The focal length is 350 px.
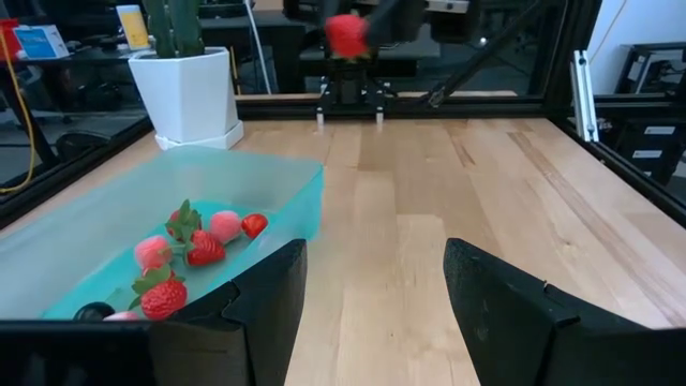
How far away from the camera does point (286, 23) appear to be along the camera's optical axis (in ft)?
2.962

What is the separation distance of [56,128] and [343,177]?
3.663m

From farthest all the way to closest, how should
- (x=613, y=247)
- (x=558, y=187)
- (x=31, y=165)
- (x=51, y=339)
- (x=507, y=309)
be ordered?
(x=31, y=165)
(x=558, y=187)
(x=613, y=247)
(x=507, y=309)
(x=51, y=339)

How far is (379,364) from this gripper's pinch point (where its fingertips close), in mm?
155

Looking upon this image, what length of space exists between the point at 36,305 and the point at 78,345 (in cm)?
33.7

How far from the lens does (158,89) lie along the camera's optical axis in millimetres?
473

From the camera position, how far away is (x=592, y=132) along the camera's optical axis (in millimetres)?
537

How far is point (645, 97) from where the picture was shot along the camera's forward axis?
0.640 metres

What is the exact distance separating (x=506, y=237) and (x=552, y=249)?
41 mm

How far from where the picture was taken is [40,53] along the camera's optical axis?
1745 mm

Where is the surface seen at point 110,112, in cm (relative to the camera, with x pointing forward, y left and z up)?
(335.6, 229.6, 82.4)

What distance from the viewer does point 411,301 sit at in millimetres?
278

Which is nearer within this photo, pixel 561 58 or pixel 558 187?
pixel 558 187

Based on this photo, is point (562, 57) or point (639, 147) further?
point (639, 147)

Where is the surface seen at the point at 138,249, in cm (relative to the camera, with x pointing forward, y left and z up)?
(31.0, 18.7, -4.8)

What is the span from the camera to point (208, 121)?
0.517m

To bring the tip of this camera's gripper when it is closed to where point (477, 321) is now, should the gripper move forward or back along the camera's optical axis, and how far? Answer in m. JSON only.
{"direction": "back", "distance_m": 0.026}

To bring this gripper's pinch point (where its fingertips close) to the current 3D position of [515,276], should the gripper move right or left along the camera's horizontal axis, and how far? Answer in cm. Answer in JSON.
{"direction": "right", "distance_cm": 2.8}

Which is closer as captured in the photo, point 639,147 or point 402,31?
point 402,31

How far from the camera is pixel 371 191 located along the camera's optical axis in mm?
428

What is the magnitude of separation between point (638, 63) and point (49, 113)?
5197 millimetres

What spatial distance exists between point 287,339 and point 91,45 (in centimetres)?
264.5

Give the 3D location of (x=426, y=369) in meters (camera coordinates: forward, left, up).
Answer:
(0.229, -0.053, -0.115)

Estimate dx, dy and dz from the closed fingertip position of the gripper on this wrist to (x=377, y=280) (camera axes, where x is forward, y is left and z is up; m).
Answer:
(0.190, -0.017, -0.053)

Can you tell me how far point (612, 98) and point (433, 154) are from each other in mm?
414

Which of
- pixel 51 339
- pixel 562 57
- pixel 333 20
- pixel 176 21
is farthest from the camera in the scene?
pixel 562 57

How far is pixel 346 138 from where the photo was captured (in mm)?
576
